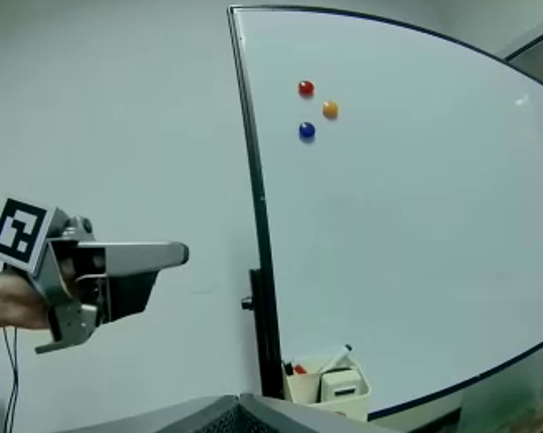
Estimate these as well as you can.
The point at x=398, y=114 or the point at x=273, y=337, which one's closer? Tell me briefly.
The point at x=273, y=337, it seems.

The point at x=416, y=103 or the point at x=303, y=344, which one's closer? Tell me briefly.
The point at x=303, y=344, it seems.

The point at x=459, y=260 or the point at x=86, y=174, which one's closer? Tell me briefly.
The point at x=459, y=260, it seems.

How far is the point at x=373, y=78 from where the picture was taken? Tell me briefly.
The point at x=373, y=78 sits about 48.2 centimeters away.

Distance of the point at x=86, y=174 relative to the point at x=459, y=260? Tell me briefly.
~125.2 centimeters

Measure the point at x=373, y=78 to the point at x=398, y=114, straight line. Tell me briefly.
Roughly 8.8 centimeters.

